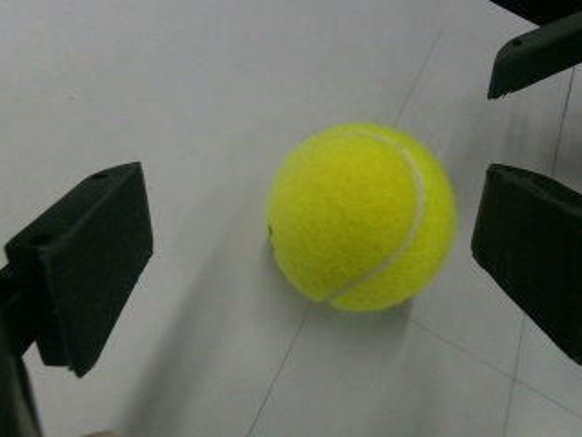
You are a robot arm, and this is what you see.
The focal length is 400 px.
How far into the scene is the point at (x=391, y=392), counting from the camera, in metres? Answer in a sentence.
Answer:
Seen from the camera, the point at (x=391, y=392) lies at a depth of 0.155 m.
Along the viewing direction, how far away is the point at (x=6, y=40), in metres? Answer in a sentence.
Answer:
Measured from the camera, the point at (x=6, y=40) is 0.181 m away.
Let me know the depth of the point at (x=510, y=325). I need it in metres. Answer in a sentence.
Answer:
The picture puts the point at (x=510, y=325) at a depth of 0.180 m.
